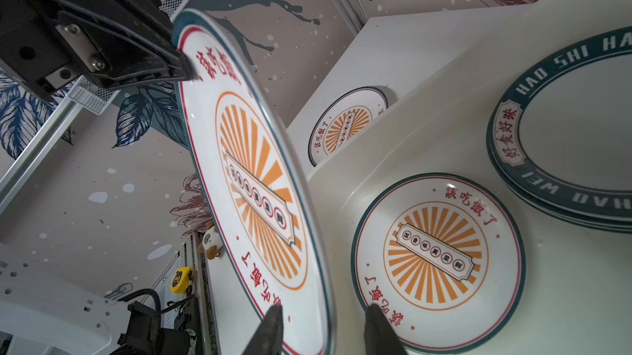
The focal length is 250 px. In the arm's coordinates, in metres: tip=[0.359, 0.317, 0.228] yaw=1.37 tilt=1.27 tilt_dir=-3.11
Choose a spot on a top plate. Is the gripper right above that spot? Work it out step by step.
Top plate: at (584, 133)
Where the gripper would land: (321, 315)
Offset right in the picture ≈ 0.165 m
Offset up in the picture ≈ 0.148 m
Picture right, in the arm's axes = (cos(yaw), sin(yaw)) = (cos(1.37), sin(1.37)) = (0.199, 0.980)
Picture up, in the arm's axes = (-sin(yaw), cos(yaw)) = (-0.980, 0.199)
Move = offset right × picture right + offset up × picture up = 0.165 × (0.199, 0.980) + 0.148 × (-0.980, 0.199) = (-0.112, 0.191) m
New position = tip + move = (0.359, 0.317) + (-0.112, 0.191) = (0.247, 0.508) m
Length of the move = √((-0.112)² + 0.191²) = 0.221 m
Lined up (within 0.02 m)? 0.221 ≥ 0.02, so no
